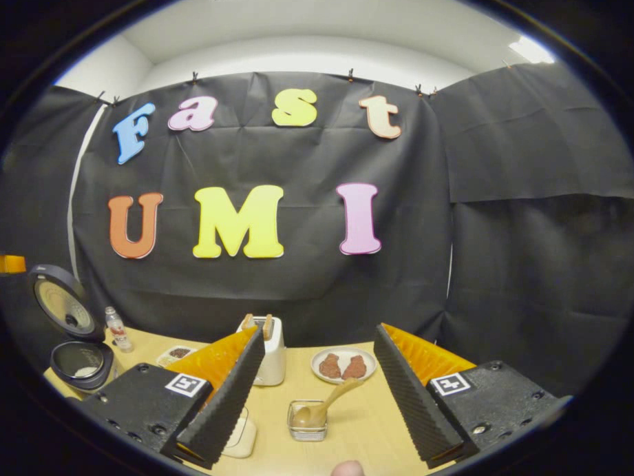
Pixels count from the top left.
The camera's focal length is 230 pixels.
- measured depth of point (137, 293): 0.68 m
- point (215, 129) → point (372, 223) length: 0.82 m
- nearest pick (point (302, 359), point (215, 129)): point (302, 359)
